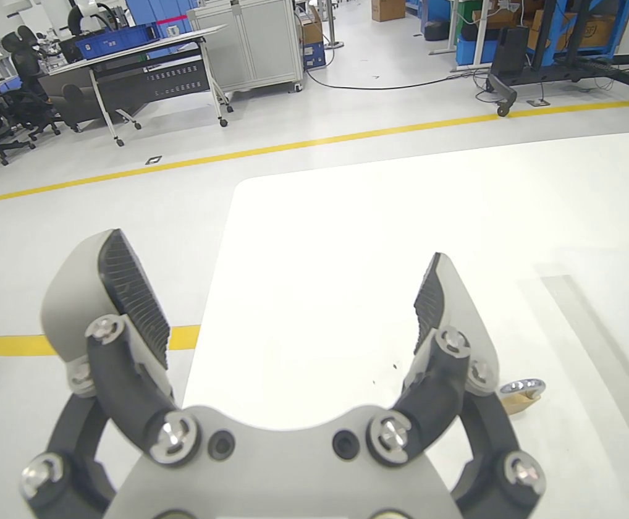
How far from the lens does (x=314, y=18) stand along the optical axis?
3.35 meters

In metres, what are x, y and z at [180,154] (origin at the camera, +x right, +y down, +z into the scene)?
(-1.147, -0.903, 2.399)

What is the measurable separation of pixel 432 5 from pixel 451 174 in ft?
14.79

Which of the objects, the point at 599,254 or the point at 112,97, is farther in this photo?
the point at 112,97

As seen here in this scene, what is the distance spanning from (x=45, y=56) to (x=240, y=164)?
11.333ft

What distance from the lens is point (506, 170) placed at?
0.46 meters

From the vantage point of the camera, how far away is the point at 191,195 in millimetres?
1945

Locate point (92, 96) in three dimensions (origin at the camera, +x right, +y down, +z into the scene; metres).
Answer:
(-2.536, -1.856, 2.995)

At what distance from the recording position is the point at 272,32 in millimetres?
2760

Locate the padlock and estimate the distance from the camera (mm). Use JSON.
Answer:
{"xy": [519, 392], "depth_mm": 232}

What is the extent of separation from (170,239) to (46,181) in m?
1.90

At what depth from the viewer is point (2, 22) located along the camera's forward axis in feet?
11.77

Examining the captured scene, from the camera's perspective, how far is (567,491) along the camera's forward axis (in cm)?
21.5

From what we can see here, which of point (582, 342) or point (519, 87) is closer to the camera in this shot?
point (582, 342)

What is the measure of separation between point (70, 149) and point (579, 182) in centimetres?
408.0

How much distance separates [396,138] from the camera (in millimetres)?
2089

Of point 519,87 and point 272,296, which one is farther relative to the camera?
point 519,87

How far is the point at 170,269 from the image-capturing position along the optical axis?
1.50 meters
